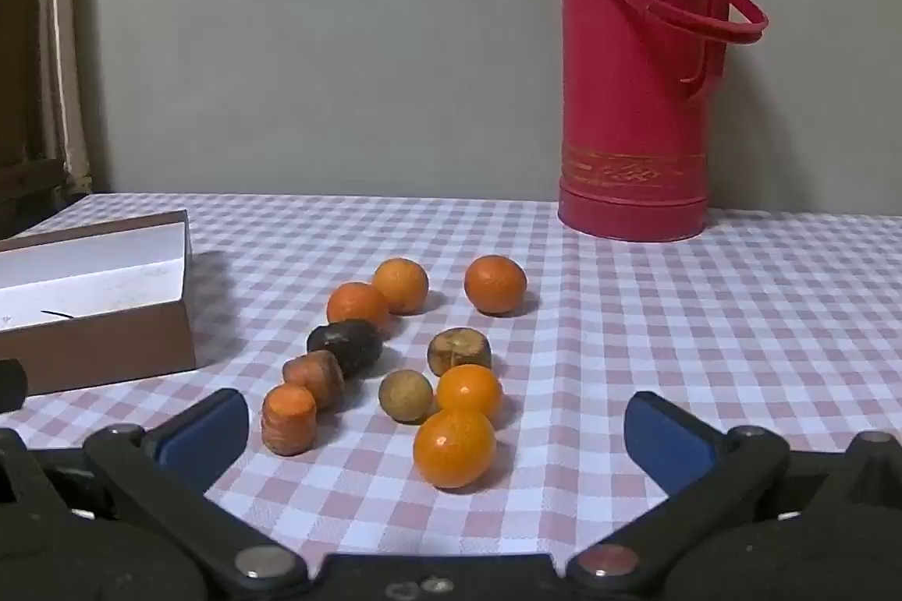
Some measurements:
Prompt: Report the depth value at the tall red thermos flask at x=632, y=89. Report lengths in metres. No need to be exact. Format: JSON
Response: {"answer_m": 0.48}

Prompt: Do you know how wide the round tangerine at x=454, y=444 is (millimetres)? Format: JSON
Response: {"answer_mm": 34}

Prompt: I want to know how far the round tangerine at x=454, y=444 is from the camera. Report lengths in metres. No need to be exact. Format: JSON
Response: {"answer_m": 0.23}

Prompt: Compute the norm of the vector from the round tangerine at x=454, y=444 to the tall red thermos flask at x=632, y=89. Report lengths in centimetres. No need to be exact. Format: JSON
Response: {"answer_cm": 37}

